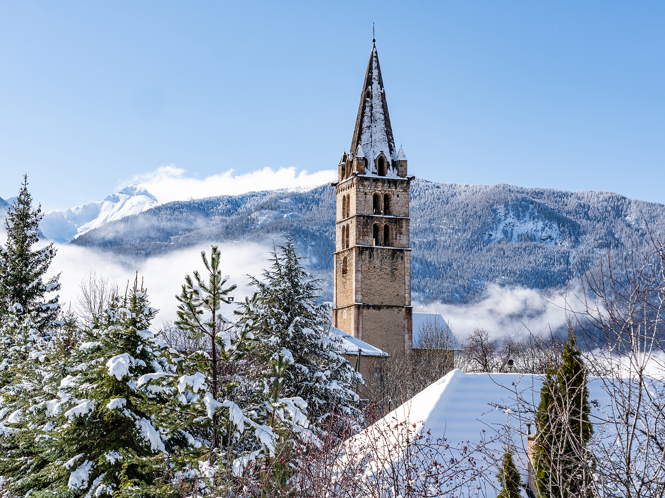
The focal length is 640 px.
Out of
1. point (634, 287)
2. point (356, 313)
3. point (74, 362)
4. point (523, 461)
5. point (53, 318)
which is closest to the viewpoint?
point (634, 287)

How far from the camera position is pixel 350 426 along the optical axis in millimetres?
12116

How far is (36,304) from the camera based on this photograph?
2837cm

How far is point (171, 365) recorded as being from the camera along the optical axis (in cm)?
1365

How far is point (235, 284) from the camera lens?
481 inches

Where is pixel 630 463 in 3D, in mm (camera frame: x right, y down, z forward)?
(2806, 2019, 6010)

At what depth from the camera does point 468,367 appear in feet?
188

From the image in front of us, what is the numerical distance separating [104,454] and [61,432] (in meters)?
1.10

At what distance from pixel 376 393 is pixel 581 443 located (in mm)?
29814

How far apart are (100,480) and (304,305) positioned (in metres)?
9.97

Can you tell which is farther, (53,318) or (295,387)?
(53,318)

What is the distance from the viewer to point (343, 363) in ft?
70.6

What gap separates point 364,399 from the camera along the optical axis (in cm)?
2742

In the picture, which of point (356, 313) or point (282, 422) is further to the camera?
point (356, 313)

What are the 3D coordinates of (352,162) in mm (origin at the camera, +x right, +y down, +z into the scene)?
(1561, -6671, 49184)

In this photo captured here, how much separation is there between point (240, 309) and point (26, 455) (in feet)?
21.0

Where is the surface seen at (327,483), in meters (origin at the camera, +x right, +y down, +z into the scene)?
(-0.06, 2.96, 8.05)

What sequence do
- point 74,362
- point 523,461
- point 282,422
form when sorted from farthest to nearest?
point 74,362 > point 282,422 > point 523,461

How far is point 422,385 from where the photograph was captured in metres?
37.8

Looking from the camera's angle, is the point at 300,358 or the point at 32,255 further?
the point at 32,255

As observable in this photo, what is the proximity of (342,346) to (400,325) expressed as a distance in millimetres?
23442

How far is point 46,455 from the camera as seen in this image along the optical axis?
42.8 feet

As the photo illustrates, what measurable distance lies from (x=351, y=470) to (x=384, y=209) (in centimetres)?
4057
